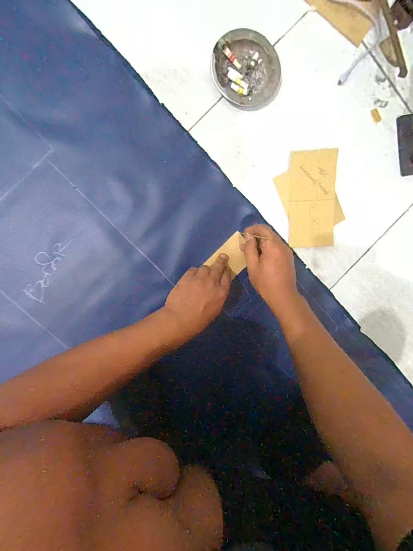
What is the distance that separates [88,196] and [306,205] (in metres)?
0.393

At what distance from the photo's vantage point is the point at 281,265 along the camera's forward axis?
0.357m

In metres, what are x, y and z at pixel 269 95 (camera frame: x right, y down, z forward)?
(0.109, -0.310, 0.410)

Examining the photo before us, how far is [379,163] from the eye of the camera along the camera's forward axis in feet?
1.522

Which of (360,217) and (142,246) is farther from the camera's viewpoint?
(360,217)

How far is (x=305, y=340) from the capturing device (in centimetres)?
32.8

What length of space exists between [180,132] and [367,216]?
1.304ft

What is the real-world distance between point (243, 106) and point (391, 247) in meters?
0.395

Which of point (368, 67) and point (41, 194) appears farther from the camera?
point (368, 67)

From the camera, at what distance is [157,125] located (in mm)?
409

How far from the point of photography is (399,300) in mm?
500

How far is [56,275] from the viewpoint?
41.1cm

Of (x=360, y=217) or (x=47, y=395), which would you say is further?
(x=360, y=217)

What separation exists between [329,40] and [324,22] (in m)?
0.029

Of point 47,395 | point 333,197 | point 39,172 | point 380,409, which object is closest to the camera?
point 47,395

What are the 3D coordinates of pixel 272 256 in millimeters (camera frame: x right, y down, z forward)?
(100, -29, 360)

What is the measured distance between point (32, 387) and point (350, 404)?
34.3 centimetres

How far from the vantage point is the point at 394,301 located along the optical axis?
0.500 meters

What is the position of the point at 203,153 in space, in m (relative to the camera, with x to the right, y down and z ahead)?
(-0.004, -0.213, 0.414)

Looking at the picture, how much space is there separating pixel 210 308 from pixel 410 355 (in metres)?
0.484

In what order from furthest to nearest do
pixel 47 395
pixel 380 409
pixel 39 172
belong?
pixel 39 172 > pixel 380 409 > pixel 47 395

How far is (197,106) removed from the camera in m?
0.411

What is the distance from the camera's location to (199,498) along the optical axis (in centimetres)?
24.0
